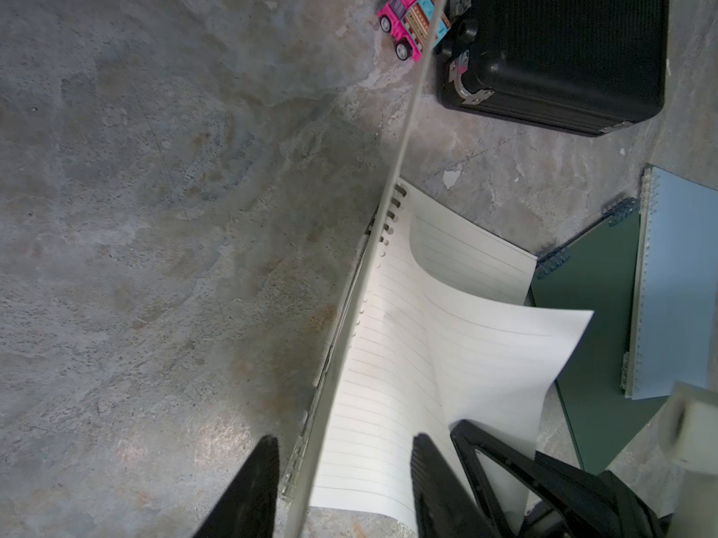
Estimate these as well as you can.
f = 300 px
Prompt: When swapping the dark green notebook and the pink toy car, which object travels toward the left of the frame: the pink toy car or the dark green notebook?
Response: the dark green notebook

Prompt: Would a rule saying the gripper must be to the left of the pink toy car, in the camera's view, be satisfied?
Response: yes

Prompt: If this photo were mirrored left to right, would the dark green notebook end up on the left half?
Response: yes

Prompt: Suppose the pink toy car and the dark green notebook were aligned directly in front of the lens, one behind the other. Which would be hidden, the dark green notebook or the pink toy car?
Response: the dark green notebook

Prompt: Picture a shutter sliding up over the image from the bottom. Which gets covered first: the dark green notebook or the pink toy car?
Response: the dark green notebook

